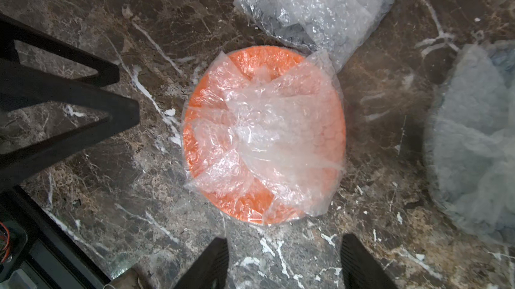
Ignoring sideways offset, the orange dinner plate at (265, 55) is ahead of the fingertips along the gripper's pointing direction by 5.2 in.
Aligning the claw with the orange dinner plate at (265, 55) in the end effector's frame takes 0.7 in left and 2.4 in up.
